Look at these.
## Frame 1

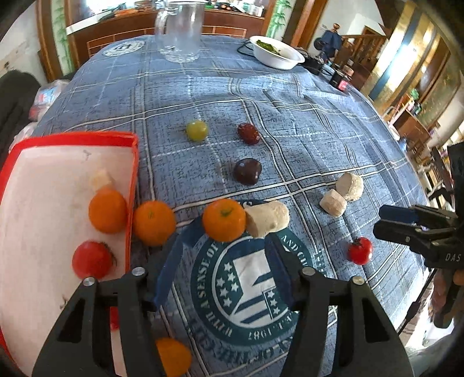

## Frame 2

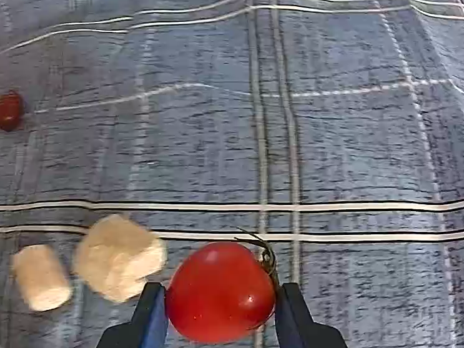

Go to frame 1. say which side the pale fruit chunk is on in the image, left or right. right
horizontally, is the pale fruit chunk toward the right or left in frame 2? left
